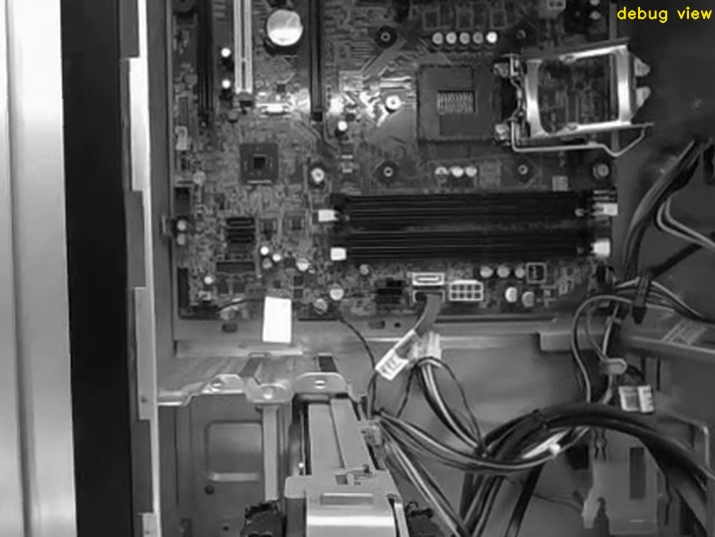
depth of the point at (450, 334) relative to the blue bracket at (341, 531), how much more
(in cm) It's 27 cm deeper.
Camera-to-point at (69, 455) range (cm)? The depth is 38 cm.
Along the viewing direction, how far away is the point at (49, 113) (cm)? The camera is 38 cm from the point at (49, 113).
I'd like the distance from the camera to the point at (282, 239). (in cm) The point at (282, 239) sits about 37 cm away.
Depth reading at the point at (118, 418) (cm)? About 21 cm from the camera.
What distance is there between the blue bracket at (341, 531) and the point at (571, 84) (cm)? Looks like 33 cm.
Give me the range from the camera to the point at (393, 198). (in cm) Around 37 cm.
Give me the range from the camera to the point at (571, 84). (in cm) Approximately 38 cm.
